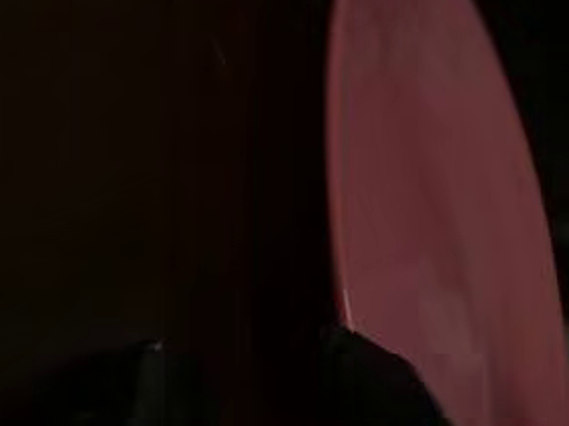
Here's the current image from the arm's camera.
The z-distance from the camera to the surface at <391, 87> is 9 inches.
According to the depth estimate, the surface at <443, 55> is 10 inches from the camera.
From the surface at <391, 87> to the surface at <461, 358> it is 3 inches.
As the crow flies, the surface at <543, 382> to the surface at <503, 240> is 2 inches.
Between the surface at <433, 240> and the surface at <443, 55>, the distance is 2 inches.
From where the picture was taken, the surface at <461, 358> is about 9 inches away.
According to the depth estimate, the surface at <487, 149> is 10 inches from the camera.
